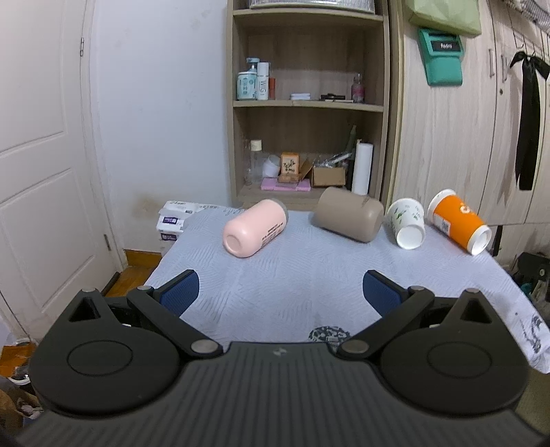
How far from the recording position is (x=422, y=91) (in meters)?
0.596

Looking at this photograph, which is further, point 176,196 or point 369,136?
point 176,196

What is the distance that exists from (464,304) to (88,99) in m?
1.507

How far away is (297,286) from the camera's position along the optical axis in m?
0.325

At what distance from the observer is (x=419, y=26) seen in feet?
1.633

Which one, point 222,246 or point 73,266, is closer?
point 222,246

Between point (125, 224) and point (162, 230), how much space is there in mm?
569

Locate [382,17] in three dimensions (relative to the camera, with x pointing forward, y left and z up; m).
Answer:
(0.564, -0.318, 0.592)

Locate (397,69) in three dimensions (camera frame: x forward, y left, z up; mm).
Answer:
(602, -345, 412)

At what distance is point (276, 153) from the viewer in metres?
1.035

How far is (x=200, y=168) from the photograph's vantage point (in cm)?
116.3

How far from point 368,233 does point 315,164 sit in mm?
606

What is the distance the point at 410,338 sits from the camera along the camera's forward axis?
0.191 ft

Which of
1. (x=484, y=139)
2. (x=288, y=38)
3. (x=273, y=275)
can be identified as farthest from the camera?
(x=288, y=38)

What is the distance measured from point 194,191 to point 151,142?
13.22 inches

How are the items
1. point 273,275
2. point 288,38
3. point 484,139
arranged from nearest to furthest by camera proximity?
point 273,275 < point 484,139 < point 288,38

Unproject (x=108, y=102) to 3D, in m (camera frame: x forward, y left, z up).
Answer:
(1.022, 0.876, 0.566)

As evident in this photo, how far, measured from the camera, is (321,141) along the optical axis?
101.0 cm

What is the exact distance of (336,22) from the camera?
656mm

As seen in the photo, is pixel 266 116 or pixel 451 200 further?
pixel 266 116

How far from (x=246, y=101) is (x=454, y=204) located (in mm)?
619

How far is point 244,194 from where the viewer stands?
86.9 cm

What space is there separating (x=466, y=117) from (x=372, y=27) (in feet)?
1.394
